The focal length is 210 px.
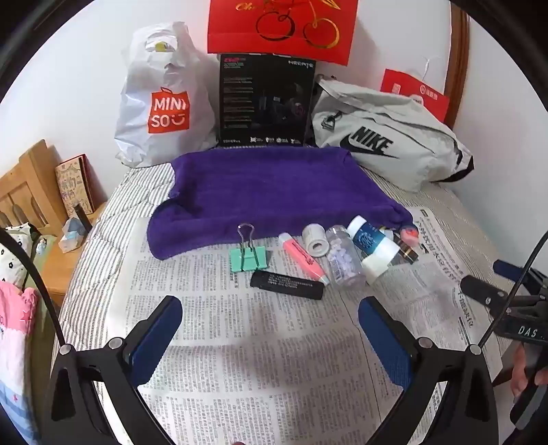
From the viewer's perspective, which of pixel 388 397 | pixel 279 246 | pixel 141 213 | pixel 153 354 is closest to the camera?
pixel 153 354

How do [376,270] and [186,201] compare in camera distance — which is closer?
[376,270]

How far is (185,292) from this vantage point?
215 mm

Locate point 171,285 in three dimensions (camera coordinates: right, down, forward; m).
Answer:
(-0.115, 0.056, 0.218)

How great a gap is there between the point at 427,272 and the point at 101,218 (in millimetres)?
548

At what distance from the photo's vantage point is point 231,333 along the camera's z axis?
186 mm

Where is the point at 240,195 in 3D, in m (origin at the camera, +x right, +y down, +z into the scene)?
(-0.049, -0.068, 0.333)

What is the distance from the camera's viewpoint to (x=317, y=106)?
1.406 feet

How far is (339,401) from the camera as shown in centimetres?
13.9

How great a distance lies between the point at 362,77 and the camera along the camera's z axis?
428 mm

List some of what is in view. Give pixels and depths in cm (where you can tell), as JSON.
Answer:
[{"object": "Miniso bag", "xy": [164, 99], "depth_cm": 29.5}, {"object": "black box", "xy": [265, 102], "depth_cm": 40.2}, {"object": "wooden bedside stand", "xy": [55, 250]}, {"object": "purple towel", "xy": [274, 191], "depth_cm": 34.6}, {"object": "red gift bag", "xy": [281, 27]}, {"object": "grey Nike pouch", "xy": [387, 136], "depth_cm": 37.0}]

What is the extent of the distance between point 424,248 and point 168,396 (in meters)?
0.403

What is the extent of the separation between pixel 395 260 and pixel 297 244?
0.149 metres

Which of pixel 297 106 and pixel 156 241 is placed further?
pixel 297 106

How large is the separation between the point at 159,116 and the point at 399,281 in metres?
0.489

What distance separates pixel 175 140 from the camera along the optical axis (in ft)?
1.199

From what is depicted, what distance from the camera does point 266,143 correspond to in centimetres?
48.2

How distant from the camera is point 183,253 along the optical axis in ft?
0.825
